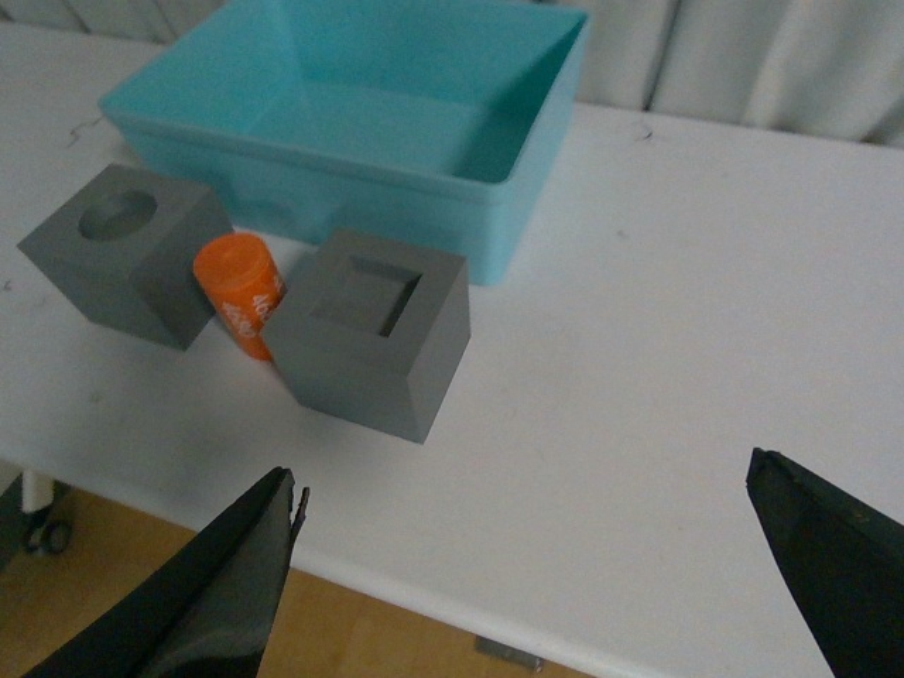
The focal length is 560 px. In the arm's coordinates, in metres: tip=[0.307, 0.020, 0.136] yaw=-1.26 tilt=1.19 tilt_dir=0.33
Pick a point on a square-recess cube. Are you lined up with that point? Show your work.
Square-recess cube: pixel (370, 360)
Spot straight below the gripper: (483, 673)
Offset right in the picture ≈ -0.057 m
Offset up in the picture ≈ 0.130 m
Picture right, in the arm's axes = (cos(yaw), sin(yaw)) = (cos(-1.26), sin(-1.26)) = (0.306, -0.952)
Picture up, in the arm's axes = (-sin(yaw), cos(yaw)) = (0.952, 0.306)
Move = offset right · picture right + offset up · picture up = -0.057 · (0.306, -0.952) + 0.130 · (0.952, 0.306) = (0.106, 0.094) m
Goal = tip + move = (0.307, 0.020) + (0.106, 0.094) = (0.413, 0.114) m
Distance to move = √(0.106² + 0.094²) = 0.142 m
Lined up (within 0.02 m)? 0.142 ≥ 0.02, so no
